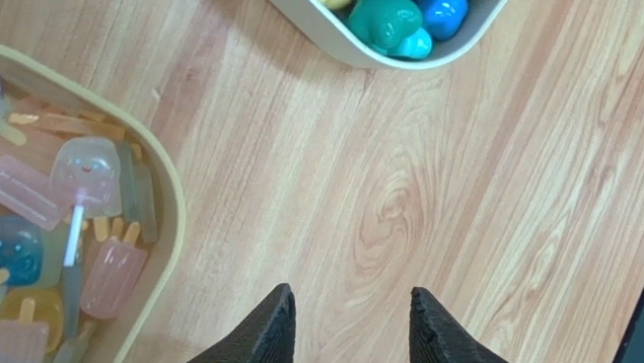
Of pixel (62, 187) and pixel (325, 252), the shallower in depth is pixel (62, 187).
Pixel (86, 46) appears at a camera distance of 9.0 in.
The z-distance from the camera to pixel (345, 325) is 11.0 in.
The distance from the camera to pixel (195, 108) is 9.6 in.
